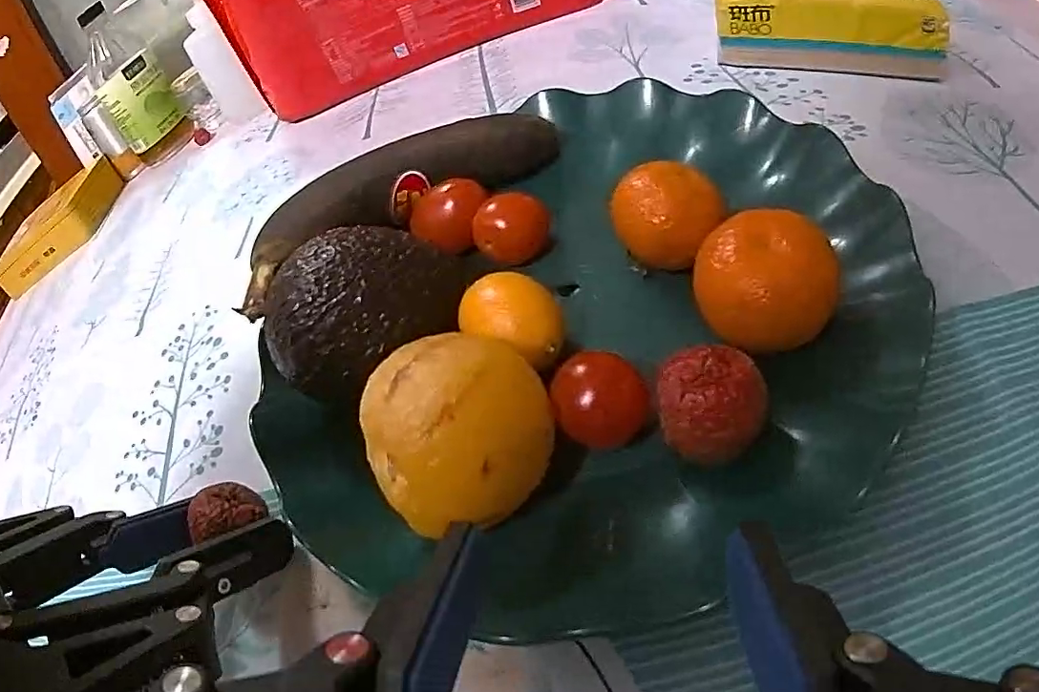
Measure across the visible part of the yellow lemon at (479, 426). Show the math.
Real size: about 4.9 cm
Edges: (366, 452), (550, 410)
Size in the image = sqrt((550 - 366)^2 + (452 - 410)^2) = 189 px
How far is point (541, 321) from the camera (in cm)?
17.3
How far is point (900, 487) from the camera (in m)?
0.154
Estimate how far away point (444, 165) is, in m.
0.226
